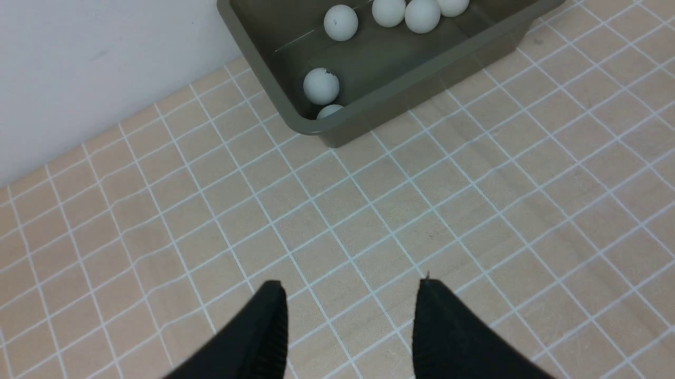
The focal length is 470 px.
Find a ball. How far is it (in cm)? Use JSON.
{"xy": [340, 20], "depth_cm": 54.6}
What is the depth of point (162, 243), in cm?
49.5
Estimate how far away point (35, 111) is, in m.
0.516
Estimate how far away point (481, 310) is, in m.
0.423
